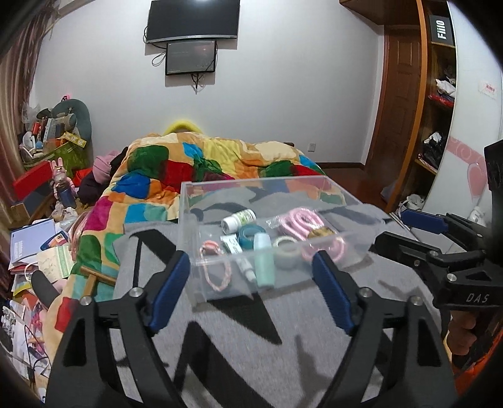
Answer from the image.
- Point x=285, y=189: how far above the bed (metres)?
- 0.050 meters
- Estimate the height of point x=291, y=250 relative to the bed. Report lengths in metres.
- 0.068 meters
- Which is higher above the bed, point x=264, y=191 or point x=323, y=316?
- Point x=264, y=191
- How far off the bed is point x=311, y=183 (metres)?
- 0.058 meters
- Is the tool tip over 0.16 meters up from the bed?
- Nope
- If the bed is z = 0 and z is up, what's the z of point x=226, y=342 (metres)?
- 0.000 meters
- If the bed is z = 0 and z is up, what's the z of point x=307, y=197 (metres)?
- 0.030 meters
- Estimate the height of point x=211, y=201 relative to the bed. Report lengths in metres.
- 0.040 meters
